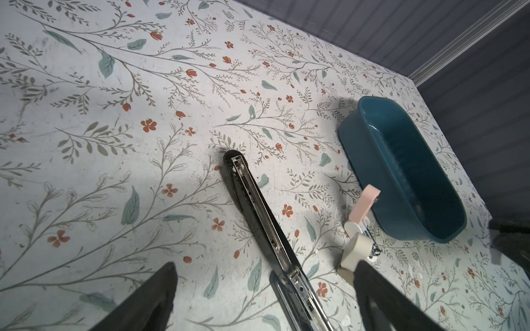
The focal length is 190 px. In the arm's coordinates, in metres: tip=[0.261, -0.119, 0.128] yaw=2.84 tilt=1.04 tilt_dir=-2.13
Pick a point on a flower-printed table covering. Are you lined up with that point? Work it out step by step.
Flower-printed table covering: pixel (140, 86)
Where the gripper would land if lowered vertically: (218, 276)
Error right in the image ≈ -0.121 m
Error up in the image ≈ 0.196 m
Image right, in the arm's axes = (cos(yaw), sin(yaw)) = (cos(2.84), sin(2.84)) = (-0.955, 0.297)
Image up, in the arm's axes = (-sin(yaw), cos(yaw)) = (-0.297, -0.955)
Move = error right × image right + error up × image up = -0.121 × (-0.955, 0.297) + 0.196 × (-0.297, -0.955) = (0.057, -0.223) m
Goal = tip + move = (0.261, -0.119) + (0.057, -0.223) = (0.318, -0.342) m
Length of the move = √(0.057² + (-0.223)²) = 0.230 m
Lined up (within 0.02 m)? 0.230 ≥ 0.02, so no
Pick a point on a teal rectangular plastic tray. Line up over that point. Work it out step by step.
Teal rectangular plastic tray: pixel (411, 215)
Where the gripper would land if lowered vertically: (218, 276)
Error right in the image ≈ 0.248 m
Error up in the image ≈ 0.067 m
Image right, in the arm's axes = (cos(yaw), sin(yaw)) = (cos(2.84), sin(2.84)) = (-0.955, 0.297)
Image up, in the arm's axes = (-sin(yaw), cos(yaw)) = (-0.297, -0.955)
Move = error right × image right + error up × image up = 0.248 × (-0.955, 0.297) + 0.067 × (-0.297, -0.955) = (-0.257, 0.010) m
Goal = tip + move = (0.261, -0.119) + (-0.257, 0.010) = (0.004, -0.109) m
Length of the move = √((-0.257)² + 0.010²) = 0.257 m
Lined up before moving (within 0.02 m)? 0.257 ≥ 0.02, so no
